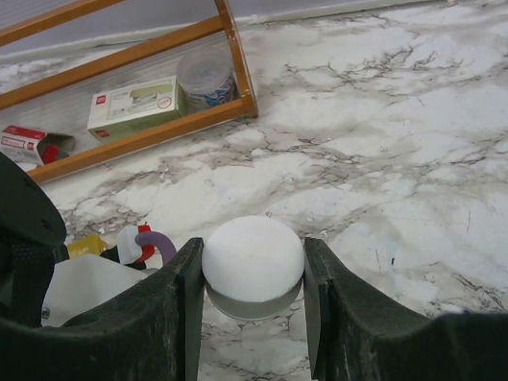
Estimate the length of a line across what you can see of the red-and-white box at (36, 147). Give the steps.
Physical size ≈ 4.0 cm
Opposite edges: (34, 163), (39, 130)
Size in the image = √((39 − 34)² + (163 − 130)²) = 33 px
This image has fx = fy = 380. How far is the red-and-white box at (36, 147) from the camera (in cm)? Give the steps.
Depth = focal length × physical size / size in the image = 380 × 4.0 / 33 = 46.1 cm
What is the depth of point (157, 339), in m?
0.072
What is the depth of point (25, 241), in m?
0.129
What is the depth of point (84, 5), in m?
0.329
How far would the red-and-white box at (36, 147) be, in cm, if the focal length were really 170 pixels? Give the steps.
Depth = focal length × physical size / size in the image = 170 × 4.0 / 33 = 20.6 cm
